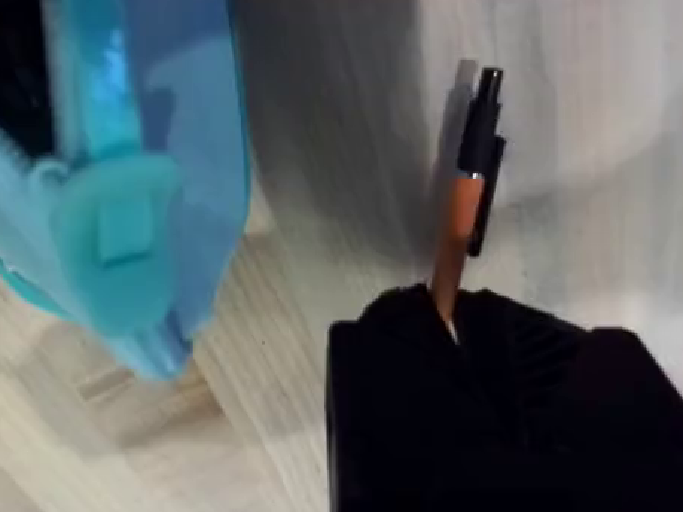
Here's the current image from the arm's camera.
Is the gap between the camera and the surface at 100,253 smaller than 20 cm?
yes
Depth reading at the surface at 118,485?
23.3 cm from the camera.
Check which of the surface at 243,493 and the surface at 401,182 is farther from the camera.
The surface at 243,493 is farther.
